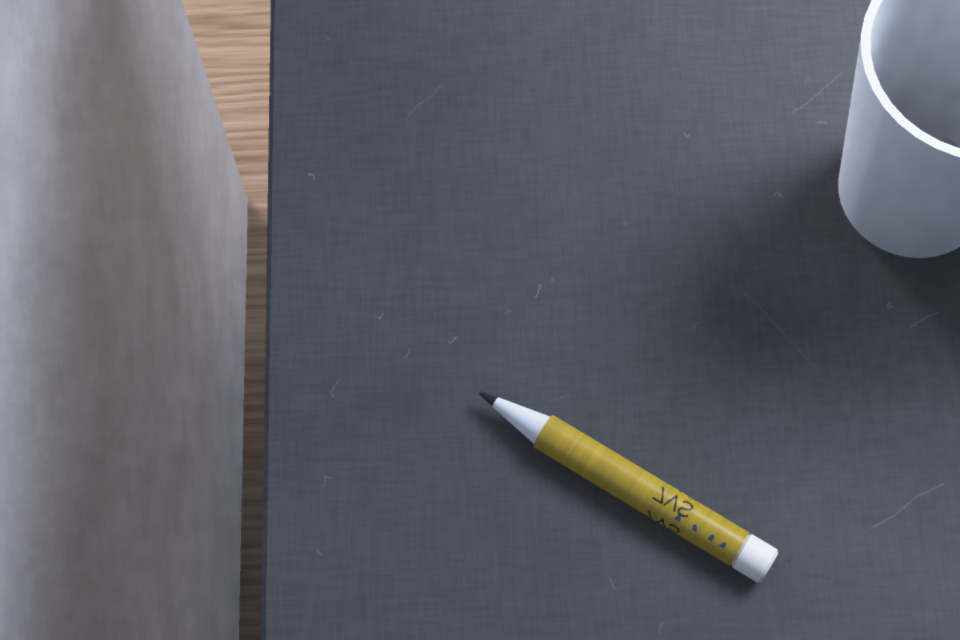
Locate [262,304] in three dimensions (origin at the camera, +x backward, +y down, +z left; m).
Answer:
(-1.530, -0.015, 0.208)

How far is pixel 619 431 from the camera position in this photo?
584 mm

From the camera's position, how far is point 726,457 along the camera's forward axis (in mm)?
579

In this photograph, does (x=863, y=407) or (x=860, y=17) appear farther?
(x=860, y=17)

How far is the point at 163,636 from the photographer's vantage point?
108.5cm

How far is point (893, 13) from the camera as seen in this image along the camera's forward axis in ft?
1.809

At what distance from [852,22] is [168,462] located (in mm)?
643

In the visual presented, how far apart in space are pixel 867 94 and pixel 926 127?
105mm

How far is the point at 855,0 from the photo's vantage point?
2.136 feet

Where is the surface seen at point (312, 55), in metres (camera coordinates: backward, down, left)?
(-0.644, -0.107, 0.067)

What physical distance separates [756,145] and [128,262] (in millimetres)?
516

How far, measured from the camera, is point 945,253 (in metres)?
0.608

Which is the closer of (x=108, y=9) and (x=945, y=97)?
(x=945, y=97)

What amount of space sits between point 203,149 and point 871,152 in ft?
2.812

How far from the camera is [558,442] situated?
569 millimetres

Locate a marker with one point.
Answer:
[640, 489]

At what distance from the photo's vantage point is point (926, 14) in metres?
0.564

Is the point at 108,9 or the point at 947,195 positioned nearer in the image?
the point at 947,195
